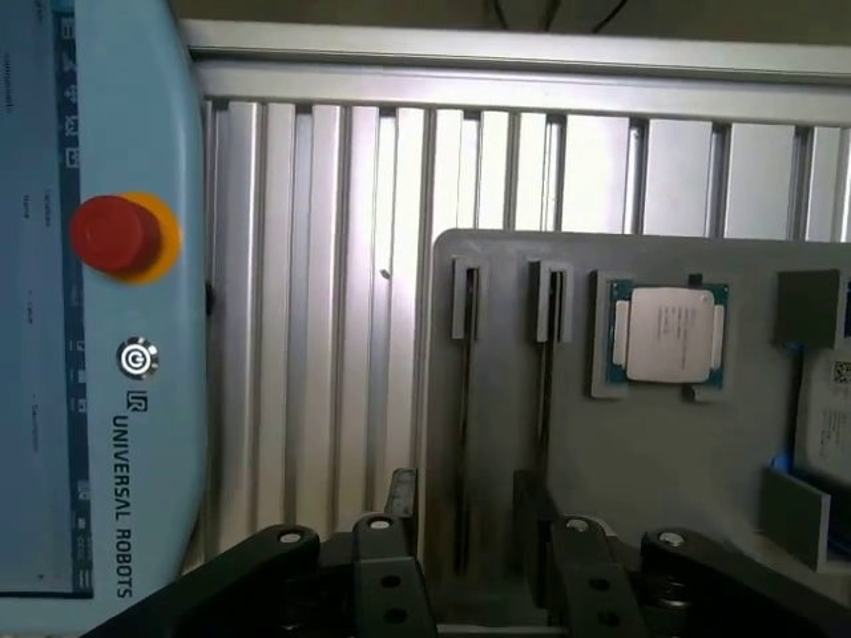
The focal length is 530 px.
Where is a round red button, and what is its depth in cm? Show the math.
Location: (116, 238)
Opposite edges: (115, 196), (115, 273)
Size in the image = 273 - 196 = 77 px
Actual size ~ 2.9 cm
Depth = focal length * actual size / size in the image = 530 * 2.9 / 77 = 20.0 cm
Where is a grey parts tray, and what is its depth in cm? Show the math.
Location: (642, 457)
Opposite edges: (429, 424), (789, 435)
Size in the image = sqrt((789 - 429)**2 + (435 - 424)**2) = 360 px
Actual size ~ 17.2 cm
Depth = focal length * actual size / size in the image = 530 * 17.2 / 360 = 25.3 cm
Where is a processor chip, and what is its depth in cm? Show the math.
Location: (672, 319)
Opposite edges: (667, 381), (673, 287)
Size in the image = sqrt((673 - 667)**2 + (381 - 287)**2) = 94 px
Actual size ~ 4.2 cm
Depth = focal length * actual size / size in the image = 530 * 4.2 / 94 = 23.7 cm
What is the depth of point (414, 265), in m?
0.256
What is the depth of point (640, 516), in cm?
25.0
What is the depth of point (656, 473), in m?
0.249
